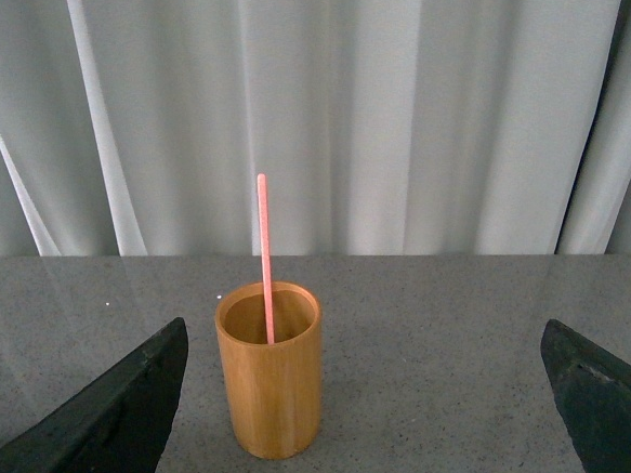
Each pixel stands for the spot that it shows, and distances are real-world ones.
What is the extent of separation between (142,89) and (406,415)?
47.7 cm

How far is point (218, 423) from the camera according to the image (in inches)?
15.91

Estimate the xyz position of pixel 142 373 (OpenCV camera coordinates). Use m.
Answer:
(-0.032, 0.026, 0.081)

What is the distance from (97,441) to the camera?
69 mm

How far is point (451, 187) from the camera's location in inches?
24.02

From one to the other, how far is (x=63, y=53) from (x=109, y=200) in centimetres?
19.5

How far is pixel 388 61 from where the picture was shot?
507mm

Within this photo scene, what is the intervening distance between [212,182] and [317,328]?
370mm

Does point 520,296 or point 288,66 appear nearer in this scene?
point 288,66

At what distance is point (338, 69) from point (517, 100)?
23.2cm

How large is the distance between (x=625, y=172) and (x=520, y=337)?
0.285 metres

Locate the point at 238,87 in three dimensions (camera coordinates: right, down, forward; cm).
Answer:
(-9.7, -18.9, 54.3)

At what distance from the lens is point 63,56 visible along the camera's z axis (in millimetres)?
544

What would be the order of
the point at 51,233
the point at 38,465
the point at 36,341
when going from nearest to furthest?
the point at 38,465
the point at 36,341
the point at 51,233

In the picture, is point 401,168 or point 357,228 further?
point 357,228

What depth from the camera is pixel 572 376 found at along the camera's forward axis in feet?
0.287

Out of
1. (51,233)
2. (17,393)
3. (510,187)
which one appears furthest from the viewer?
(51,233)

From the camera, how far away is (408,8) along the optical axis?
47.4 centimetres

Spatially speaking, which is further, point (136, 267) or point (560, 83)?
point (136, 267)

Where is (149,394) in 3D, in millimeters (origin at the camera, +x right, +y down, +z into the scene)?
(-32, 30, 83)

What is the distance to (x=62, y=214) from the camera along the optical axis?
0.624 m

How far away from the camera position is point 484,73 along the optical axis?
533mm

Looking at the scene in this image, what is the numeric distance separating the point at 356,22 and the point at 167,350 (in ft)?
1.642
